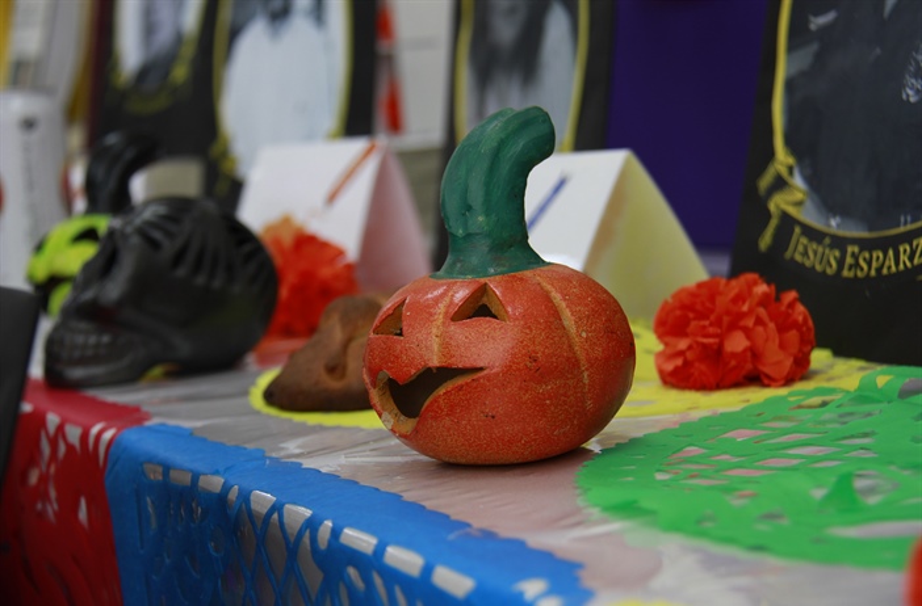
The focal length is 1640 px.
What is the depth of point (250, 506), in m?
0.629
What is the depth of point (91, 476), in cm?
77.0
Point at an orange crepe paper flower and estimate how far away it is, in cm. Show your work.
Location: (732, 335)
Opposite edges: (657, 337), (814, 332)
Size in pixels = √((814 - 657)² + (337 - 332)²) = 157 px
Actual size ≈ 7.1 cm
Distance from the camera = focal length × actual size / size in pixels = 1640 × 7.1 / 157 = 74.2 cm
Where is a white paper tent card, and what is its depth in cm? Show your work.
Location: (343, 205)
Opposite edges: (258, 158), (427, 253)
Size in pixels = √((427 - 258)² + (253 - 158)²) = 194 px
Actual size ≈ 13.2 cm
Distance from the camera = focal length × actual size / size in pixels = 1640 × 13.2 / 194 = 111.6 cm
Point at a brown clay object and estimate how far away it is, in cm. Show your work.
Location: (329, 361)
Opposite edges: (296, 409), (373, 294)
Size in pixels = √((373 - 296)² + (409 - 294)²) = 138 px
Actual size ≈ 6.7 cm
Distance from the camera = focal length × actual size / size in pixels = 1640 × 6.7 / 138 = 79.6 cm
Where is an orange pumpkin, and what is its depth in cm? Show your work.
Location: (497, 323)
Opposite edges: (494, 462), (504, 110)
Size in pixels = √((504 - 494)² + (462 - 110)²) = 352 px
Actual size ≈ 13.4 cm
Distance from the camera = focal length × actual size / size in pixels = 1640 × 13.4 / 352 = 62.4 cm
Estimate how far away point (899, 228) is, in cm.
77.2
